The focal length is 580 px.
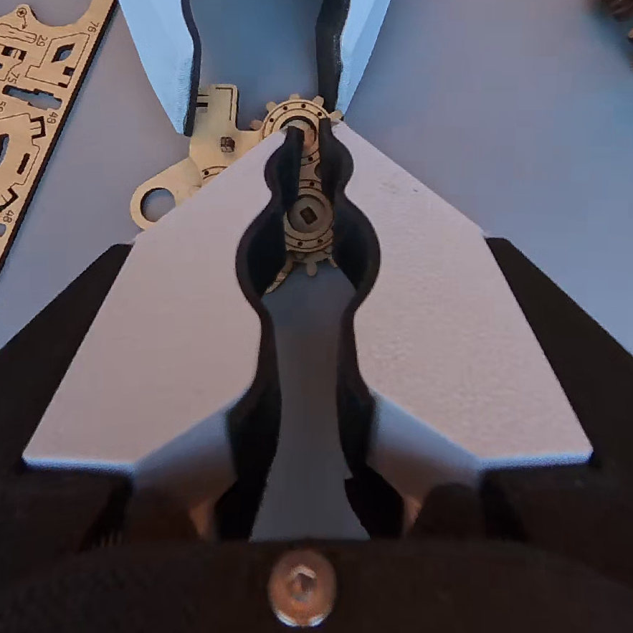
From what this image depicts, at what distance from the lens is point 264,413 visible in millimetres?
80

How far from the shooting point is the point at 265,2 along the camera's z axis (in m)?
0.164

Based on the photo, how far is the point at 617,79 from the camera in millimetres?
158

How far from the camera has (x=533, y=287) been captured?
0.089 m

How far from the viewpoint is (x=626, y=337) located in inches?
6.18

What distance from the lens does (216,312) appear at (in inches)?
3.35

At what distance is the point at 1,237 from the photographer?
0.162 metres

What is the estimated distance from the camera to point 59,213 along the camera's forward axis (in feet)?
0.542
